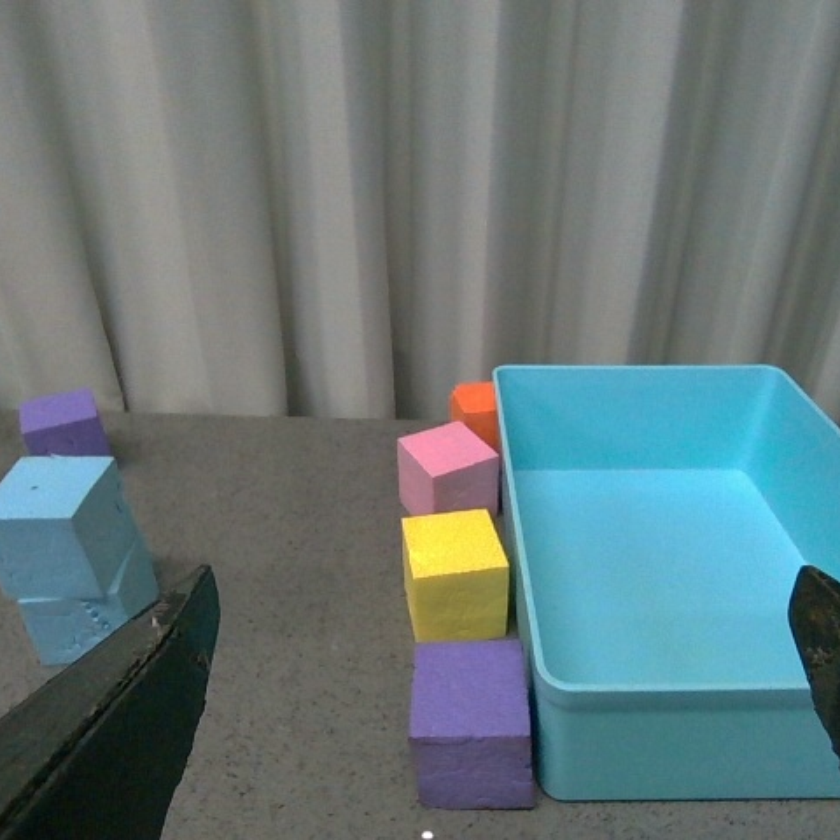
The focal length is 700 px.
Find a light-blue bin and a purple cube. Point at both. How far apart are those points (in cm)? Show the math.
Light-blue bin: pixel (671, 497), depth ≈ 59.0 cm
Purple cube: pixel (469, 713), depth ≈ 33.9 cm
Difference across the image ≈ 20.0 cm
Depth difference = 59.0 − 33.9 = 25.1 cm
Total distance = √(difference across the image² + depth difference²) = √(20.0² + 25.1²) = 32.1 cm
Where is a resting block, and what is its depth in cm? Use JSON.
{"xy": [445, 468], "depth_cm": 52.0}
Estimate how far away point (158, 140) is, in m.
0.58
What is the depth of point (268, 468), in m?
0.64
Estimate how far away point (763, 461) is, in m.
0.59
